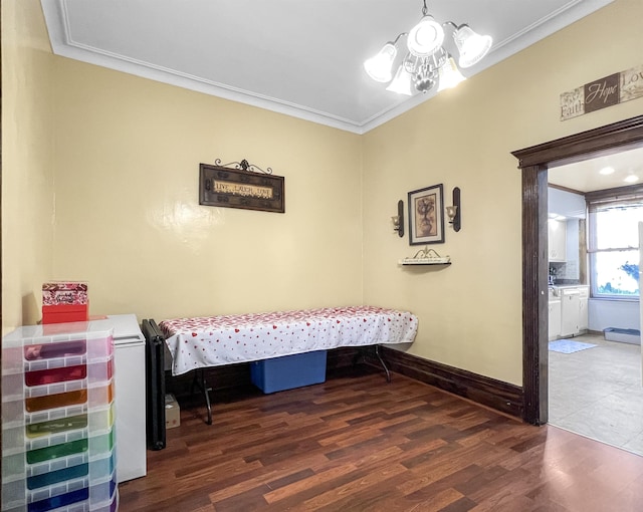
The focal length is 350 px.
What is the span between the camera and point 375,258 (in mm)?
4246

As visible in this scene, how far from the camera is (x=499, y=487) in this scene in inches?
74.4

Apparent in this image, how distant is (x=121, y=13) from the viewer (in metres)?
2.49

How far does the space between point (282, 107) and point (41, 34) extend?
207cm

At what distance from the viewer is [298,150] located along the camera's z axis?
398 cm

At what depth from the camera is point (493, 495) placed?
5.99 feet

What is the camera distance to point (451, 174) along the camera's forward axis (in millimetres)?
3316

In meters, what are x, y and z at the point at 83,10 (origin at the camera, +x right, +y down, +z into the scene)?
(-1.65, -1.71, 2.47)

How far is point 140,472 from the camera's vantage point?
1992 millimetres

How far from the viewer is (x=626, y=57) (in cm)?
220

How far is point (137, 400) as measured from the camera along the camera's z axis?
2.03 m

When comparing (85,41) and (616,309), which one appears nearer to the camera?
(85,41)

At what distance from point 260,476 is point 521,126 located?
9.97 ft

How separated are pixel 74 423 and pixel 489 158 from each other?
129 inches

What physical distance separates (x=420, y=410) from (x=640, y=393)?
7.22 ft

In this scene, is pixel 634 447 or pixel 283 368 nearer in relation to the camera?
pixel 634 447

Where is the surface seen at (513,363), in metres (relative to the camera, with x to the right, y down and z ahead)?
(1.51, 0.85, 2.79)

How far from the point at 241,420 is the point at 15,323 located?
1.63m

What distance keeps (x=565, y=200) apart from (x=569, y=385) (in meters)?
4.01

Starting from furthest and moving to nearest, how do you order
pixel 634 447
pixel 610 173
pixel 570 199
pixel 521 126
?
pixel 570 199
pixel 610 173
pixel 521 126
pixel 634 447

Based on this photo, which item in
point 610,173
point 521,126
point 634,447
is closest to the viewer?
point 634,447

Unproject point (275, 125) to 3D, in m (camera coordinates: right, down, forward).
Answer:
(-0.49, -1.40, 3.82)

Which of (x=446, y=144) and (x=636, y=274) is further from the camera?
(x=636, y=274)
